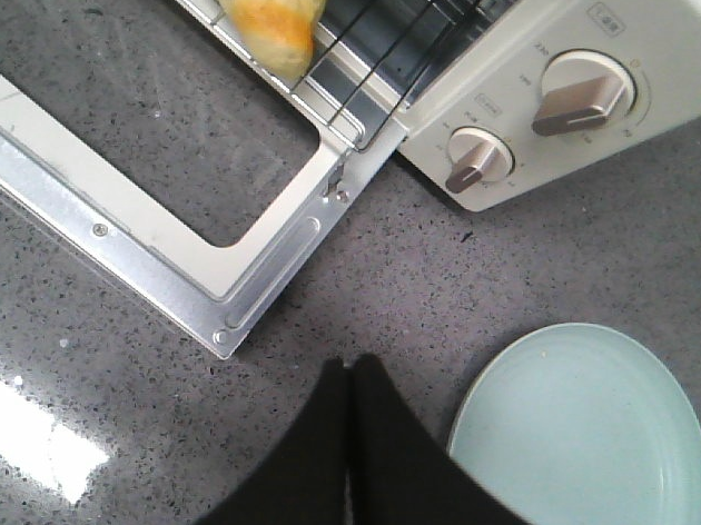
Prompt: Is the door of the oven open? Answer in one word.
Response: Yes

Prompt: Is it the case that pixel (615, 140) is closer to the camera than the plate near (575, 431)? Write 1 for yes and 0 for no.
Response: 1

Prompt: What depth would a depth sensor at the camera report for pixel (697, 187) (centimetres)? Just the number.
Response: 44.4

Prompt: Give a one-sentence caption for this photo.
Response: An open toaster oven with a piece of food on its rack stands on a dark counter near a pale round plate.

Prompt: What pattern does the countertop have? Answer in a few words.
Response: Fine speckles on dark grey

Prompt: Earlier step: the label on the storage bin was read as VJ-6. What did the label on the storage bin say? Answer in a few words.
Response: VJ-6

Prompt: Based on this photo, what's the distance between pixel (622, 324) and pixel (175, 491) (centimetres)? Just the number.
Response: 31.2

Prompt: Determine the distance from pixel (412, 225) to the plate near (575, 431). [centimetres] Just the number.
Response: 17.0

